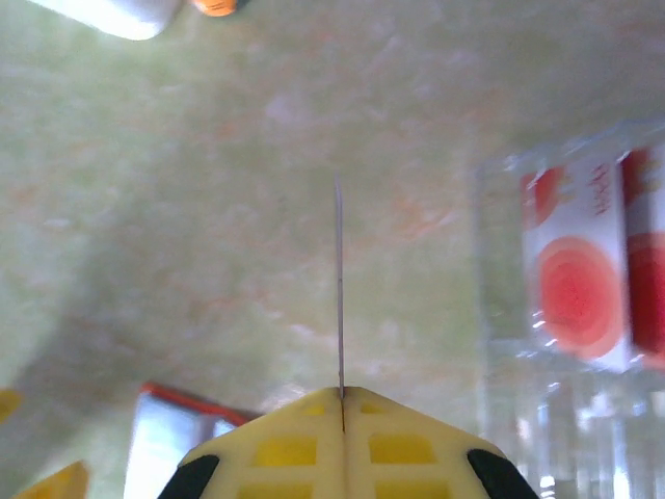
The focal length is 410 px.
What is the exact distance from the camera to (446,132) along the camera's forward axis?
0.240m

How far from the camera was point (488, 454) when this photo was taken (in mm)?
62

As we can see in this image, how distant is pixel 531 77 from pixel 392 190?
10.0 cm

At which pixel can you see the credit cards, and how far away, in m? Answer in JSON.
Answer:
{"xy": [577, 281], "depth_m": 0.174}

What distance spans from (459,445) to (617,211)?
0.135m

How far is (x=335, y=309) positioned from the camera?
26.4 cm

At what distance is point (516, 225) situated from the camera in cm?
22.9

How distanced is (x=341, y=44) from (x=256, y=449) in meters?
0.254

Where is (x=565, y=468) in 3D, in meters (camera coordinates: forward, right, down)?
(0.222, 0.128, 0.121)

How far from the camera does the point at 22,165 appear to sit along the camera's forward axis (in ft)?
1.146

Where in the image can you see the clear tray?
(499, 260)

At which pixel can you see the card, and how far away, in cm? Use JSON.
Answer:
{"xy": [339, 281], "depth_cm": 26.1}

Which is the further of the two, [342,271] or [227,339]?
[227,339]

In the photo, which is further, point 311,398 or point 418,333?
point 418,333

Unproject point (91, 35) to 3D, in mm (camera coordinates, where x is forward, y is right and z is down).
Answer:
(323, -197, -173)

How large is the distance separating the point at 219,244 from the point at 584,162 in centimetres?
22.5

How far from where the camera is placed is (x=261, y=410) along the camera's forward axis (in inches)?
11.06

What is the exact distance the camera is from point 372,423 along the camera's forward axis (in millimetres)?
73

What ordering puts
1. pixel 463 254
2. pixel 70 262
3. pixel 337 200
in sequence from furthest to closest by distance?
pixel 70 262
pixel 337 200
pixel 463 254

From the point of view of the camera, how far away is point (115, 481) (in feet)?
1.058
